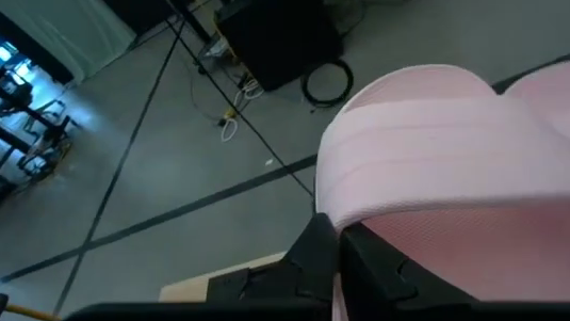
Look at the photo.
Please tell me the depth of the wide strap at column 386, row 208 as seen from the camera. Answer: About 0.09 meters
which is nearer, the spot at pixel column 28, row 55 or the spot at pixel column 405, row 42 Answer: The spot at pixel column 405, row 42
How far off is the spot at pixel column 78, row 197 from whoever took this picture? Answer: About 2.85 meters
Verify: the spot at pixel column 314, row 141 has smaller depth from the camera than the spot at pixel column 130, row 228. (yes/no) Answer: Yes
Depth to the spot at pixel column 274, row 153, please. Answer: About 1.91 meters
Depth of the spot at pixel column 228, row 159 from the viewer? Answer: About 2.10 meters
